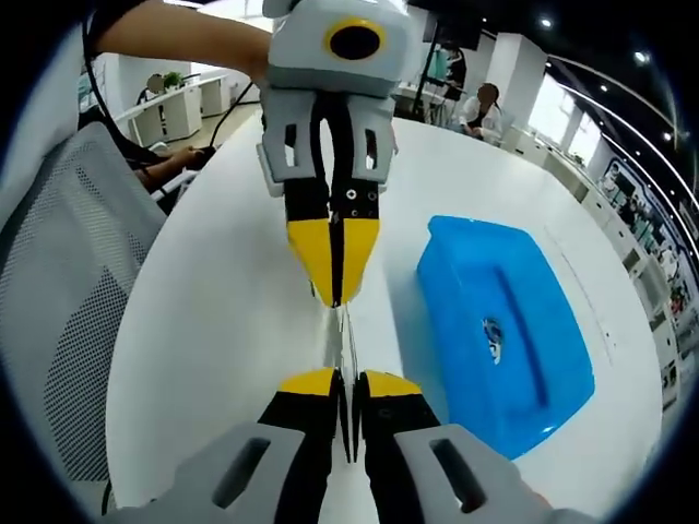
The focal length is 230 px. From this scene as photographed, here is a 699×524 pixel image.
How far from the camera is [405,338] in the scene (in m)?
0.15

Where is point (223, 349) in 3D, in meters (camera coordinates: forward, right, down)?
(0.130, -0.085, 0.055)

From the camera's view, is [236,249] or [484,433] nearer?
[484,433]

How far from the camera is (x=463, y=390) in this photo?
113 mm

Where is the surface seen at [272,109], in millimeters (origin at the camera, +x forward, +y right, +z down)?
(100, -44, -87)

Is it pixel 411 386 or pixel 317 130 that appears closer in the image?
pixel 411 386

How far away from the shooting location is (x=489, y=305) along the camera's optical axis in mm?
181

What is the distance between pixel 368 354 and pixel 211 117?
4360mm

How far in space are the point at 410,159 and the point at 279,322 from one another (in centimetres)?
33.6

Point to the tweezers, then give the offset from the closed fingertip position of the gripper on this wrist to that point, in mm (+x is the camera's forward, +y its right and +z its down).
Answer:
(342, 334), offset (26, -10, -16)

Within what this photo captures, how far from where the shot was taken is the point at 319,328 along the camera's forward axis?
15.2 centimetres

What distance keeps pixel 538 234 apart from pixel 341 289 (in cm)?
36.3

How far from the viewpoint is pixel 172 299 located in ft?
0.47

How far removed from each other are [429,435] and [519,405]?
0.463ft

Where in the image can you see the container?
(547, 382)

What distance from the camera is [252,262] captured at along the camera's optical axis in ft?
0.58

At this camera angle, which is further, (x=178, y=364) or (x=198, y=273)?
(x=198, y=273)

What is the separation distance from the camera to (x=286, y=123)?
10.4cm

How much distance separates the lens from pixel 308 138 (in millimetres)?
109
